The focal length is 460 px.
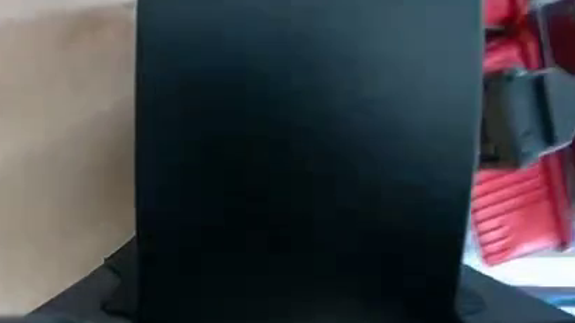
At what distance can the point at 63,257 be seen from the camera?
0.186 m

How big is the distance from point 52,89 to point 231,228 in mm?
176

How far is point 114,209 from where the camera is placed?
0.709 ft

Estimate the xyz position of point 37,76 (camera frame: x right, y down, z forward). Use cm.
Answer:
(-11.3, -3.8, 19.2)

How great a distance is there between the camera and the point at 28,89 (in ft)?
0.612

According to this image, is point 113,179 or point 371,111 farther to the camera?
point 113,179

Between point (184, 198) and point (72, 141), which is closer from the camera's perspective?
point (184, 198)

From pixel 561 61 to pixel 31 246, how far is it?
1.988 ft

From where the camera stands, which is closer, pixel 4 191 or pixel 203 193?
pixel 203 193

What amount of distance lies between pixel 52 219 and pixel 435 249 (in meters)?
0.173

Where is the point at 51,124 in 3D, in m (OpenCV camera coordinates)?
(-0.107, -0.017, 0.194)

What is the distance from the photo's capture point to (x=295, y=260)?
0.062 m

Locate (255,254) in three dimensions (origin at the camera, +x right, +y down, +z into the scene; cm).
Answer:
(-0.5, 1.2, 6.1)

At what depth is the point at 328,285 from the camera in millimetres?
63

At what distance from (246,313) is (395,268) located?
21 mm

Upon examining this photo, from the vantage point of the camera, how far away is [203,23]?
5.8cm

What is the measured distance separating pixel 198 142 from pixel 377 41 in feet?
0.087

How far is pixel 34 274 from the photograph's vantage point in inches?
6.80

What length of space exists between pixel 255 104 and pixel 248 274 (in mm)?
23

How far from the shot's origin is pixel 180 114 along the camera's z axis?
0.058m

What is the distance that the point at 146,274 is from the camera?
0.059 meters
